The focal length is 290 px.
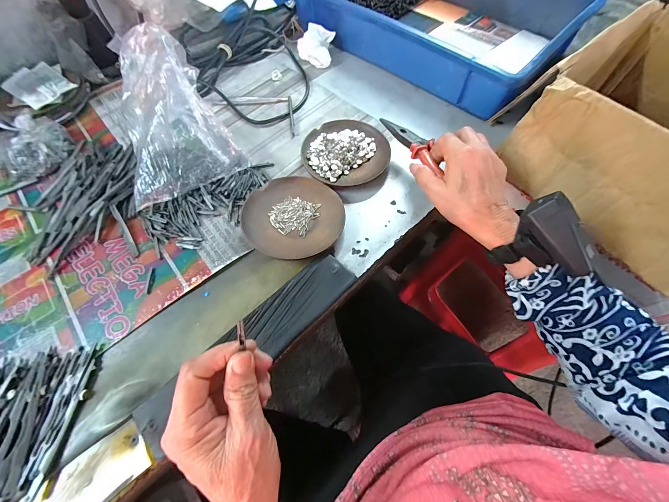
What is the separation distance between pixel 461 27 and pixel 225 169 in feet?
1.700

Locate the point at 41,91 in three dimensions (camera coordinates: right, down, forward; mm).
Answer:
(-428, -234, 420)

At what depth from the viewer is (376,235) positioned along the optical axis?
33.3cm

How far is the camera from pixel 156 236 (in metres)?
0.334

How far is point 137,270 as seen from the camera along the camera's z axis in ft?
1.044

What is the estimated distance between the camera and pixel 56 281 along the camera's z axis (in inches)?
12.37

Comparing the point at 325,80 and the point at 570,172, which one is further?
the point at 325,80

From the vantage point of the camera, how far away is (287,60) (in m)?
0.499

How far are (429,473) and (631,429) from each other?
176 mm

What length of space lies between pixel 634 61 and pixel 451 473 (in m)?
0.582

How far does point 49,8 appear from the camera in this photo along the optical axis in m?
0.433

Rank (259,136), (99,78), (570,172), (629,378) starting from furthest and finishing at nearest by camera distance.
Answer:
(99,78), (259,136), (570,172), (629,378)

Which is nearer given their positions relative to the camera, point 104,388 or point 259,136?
point 104,388

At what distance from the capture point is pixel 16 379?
255mm

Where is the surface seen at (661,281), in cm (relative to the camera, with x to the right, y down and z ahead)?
(31.9, 3.0, 28.0)

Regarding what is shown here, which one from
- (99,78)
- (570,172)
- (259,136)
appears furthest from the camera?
(99,78)

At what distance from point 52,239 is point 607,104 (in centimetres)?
60.3

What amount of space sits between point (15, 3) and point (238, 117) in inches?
13.88

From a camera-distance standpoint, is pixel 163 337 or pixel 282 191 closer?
pixel 163 337

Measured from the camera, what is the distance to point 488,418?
327 mm

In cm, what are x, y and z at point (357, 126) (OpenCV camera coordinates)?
(3.3, -17.5, 40.3)

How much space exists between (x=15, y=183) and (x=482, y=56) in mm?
726

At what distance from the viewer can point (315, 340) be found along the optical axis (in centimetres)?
90.0
